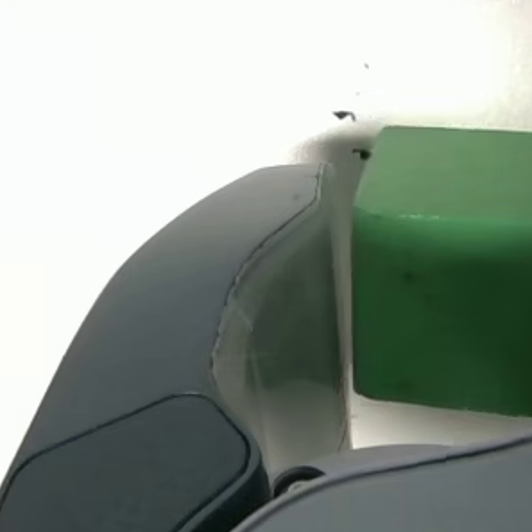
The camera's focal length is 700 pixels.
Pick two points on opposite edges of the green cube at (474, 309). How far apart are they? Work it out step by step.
Actual size ~ 5.3 cm
Endpoints: (468, 410), (486, 131)
Apparent size = sqrt((486 - 468)**2 + (410 - 131)**2) = 280 px
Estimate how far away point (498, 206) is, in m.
0.111
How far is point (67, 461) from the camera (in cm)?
6.9
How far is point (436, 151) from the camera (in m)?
0.132
